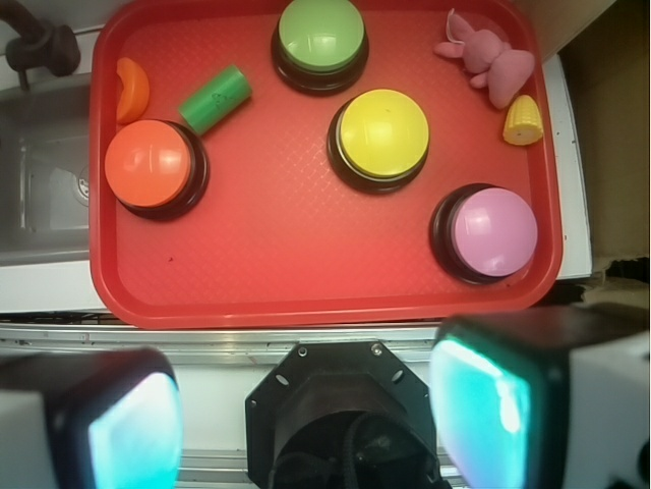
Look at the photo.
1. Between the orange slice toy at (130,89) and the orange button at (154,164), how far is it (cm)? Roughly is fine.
9 cm
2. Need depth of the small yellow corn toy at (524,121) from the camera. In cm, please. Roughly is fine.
28 cm
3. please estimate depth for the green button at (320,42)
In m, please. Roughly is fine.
0.27 m
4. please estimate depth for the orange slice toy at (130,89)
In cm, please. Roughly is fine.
29 cm
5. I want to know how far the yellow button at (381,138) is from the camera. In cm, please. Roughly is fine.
27 cm
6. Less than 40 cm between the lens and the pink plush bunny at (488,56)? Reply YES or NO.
YES
